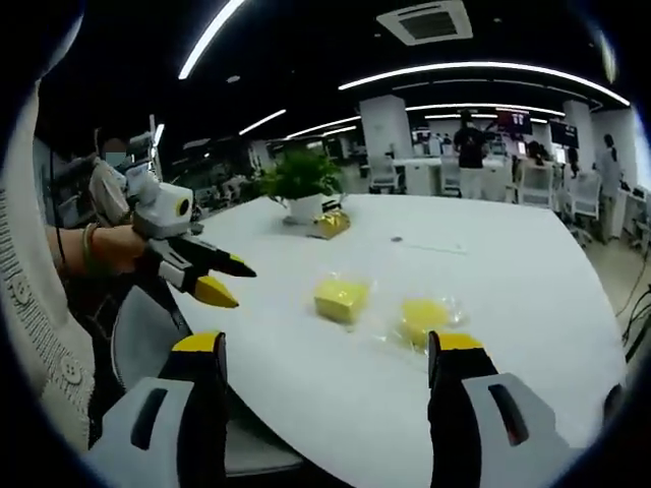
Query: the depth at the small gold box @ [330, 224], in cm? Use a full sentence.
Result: The distance from the camera to the small gold box @ [330, 224] comes out to 77.0 centimetres.
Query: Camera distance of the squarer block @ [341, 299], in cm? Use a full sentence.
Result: Relative to the camera, the squarer block @ [341, 299] sits at a depth of 38.6 centimetres.
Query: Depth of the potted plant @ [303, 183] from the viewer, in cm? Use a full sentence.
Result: The distance between the lens and the potted plant @ [303, 183] is 85.7 centimetres.
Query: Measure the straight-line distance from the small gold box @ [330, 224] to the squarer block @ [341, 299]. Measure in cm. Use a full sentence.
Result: The Euclidean distance from the small gold box @ [330, 224] to the squarer block @ [341, 299] measures 42.0 centimetres.
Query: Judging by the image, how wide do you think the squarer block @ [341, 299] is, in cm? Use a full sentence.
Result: To fit around the squarer block @ [341, 299], the fingers should spread 9.3 centimetres.
